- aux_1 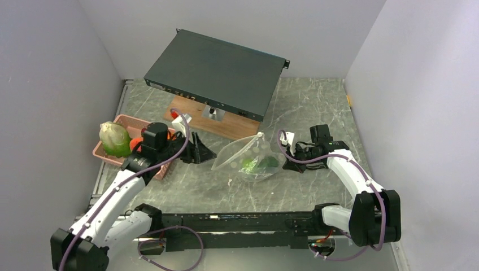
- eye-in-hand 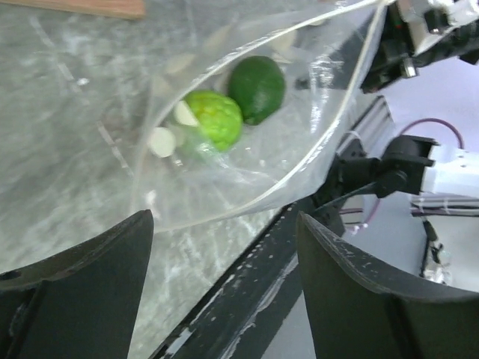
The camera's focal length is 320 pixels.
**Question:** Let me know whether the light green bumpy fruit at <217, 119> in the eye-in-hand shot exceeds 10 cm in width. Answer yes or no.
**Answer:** no

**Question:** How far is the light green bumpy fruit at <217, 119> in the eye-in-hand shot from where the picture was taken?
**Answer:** about 30.9 cm

